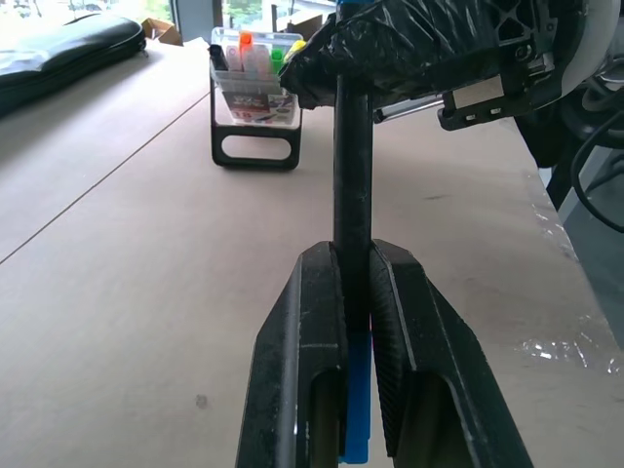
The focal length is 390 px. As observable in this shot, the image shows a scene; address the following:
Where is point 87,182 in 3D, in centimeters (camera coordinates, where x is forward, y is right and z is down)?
(30.2, -17.7, -4.2)

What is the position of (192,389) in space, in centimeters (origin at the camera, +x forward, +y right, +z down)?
(17.8, -5.5, 7.1)

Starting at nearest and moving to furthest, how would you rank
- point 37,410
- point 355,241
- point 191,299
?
point 355,241 < point 37,410 < point 191,299

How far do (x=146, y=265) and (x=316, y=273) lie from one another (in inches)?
7.36

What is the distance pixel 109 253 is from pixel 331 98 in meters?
0.198

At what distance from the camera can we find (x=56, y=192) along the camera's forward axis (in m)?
0.288

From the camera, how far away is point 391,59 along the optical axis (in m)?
0.092

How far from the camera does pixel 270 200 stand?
0.305m

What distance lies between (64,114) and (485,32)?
423 millimetres

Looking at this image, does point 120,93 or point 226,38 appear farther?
point 120,93

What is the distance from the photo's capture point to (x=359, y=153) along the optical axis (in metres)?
0.097

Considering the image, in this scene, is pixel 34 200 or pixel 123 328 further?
pixel 34 200

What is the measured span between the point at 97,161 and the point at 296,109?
0.577 feet

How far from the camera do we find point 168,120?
399 mm

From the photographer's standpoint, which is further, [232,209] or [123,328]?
[232,209]

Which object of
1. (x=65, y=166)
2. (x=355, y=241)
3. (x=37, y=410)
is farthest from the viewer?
(x=65, y=166)

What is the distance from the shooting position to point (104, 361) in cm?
18.5

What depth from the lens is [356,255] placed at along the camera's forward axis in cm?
9.0

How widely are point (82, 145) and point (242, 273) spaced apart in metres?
0.221

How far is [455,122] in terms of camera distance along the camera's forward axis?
0.147 m

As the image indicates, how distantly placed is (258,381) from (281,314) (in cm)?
1.5

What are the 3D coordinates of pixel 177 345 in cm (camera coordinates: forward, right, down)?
(19.6, -6.8, 5.6)

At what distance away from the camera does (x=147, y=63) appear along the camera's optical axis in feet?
1.716
